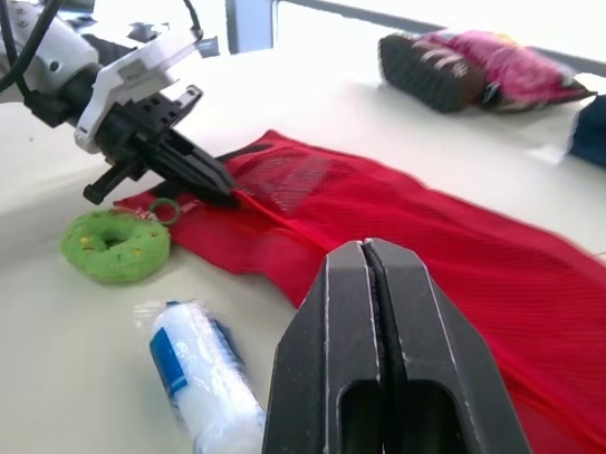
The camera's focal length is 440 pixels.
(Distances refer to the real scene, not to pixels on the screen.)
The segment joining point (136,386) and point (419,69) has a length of 469 millimeters.
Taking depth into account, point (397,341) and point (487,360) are 13 millimeters apart.
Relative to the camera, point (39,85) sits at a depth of 284 millimeters.
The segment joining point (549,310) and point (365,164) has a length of 192 millimeters.
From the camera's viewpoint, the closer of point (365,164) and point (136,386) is point (136,386).
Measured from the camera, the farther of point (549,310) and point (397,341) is point (549,310).
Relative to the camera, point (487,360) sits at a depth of 62 millimeters.
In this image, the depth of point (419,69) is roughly 527 millimeters.
